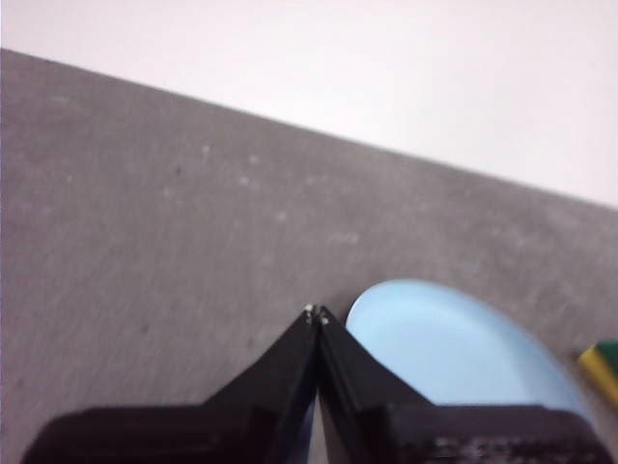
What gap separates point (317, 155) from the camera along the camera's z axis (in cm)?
68.9

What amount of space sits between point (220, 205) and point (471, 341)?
282 mm

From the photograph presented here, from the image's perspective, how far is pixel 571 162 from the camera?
921mm

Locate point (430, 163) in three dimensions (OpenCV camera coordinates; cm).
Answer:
(22.0, -13.3, 84.9)

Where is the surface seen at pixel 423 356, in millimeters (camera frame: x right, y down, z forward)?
(89, 102, 365)

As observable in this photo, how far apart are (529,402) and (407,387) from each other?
12.96 inches

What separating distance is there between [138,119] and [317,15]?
0.313 metres

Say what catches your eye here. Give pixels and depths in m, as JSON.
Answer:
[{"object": "sponge", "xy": [602, 365], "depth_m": 0.405}, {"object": "plate", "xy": [453, 342], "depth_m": 0.392}]

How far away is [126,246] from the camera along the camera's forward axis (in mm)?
360

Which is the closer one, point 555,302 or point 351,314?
point 351,314

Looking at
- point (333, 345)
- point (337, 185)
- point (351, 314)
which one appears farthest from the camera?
point (337, 185)

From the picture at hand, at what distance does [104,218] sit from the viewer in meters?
0.381

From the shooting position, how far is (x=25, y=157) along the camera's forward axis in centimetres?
42.0

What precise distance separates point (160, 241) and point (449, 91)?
0.604 m

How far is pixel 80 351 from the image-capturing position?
0.267 meters

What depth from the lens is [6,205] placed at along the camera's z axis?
0.353 m

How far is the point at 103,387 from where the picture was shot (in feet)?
0.831
